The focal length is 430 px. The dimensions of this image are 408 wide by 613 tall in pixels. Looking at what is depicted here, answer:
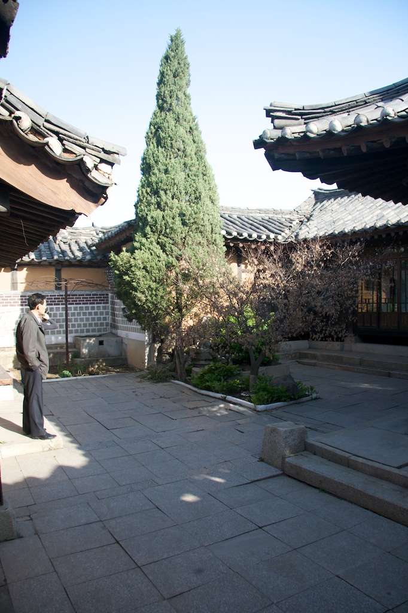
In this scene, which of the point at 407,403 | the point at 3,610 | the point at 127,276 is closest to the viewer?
the point at 3,610

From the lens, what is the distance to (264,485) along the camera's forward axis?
4.38 m

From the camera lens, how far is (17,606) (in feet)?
8.54

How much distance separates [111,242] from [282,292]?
6.43 meters

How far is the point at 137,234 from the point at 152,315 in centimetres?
187

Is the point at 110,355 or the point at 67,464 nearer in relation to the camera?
the point at 67,464

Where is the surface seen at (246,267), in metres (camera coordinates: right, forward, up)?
(1.02, 10.33, 0.92)

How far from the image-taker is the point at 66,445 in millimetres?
5602

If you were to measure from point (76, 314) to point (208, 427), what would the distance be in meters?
8.75

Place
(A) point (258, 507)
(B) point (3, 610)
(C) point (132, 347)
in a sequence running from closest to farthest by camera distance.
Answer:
(B) point (3, 610) < (A) point (258, 507) < (C) point (132, 347)

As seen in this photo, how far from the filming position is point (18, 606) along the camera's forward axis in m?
2.60

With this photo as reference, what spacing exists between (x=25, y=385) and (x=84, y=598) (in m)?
3.31

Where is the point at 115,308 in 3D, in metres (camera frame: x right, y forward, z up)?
(-2.83, 13.86, -0.07)

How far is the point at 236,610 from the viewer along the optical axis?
2.57 meters

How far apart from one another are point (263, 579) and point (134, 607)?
33.3 inches

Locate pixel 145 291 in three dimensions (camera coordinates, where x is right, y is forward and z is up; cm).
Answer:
(-126, 937, 33)

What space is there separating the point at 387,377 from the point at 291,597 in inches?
311

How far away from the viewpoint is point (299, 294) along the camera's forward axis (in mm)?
7602

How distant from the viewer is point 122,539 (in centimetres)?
338

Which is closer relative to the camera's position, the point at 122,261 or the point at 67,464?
the point at 67,464

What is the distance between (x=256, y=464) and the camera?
491 centimetres

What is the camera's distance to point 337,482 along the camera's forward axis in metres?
4.04

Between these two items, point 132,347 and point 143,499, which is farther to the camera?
point 132,347
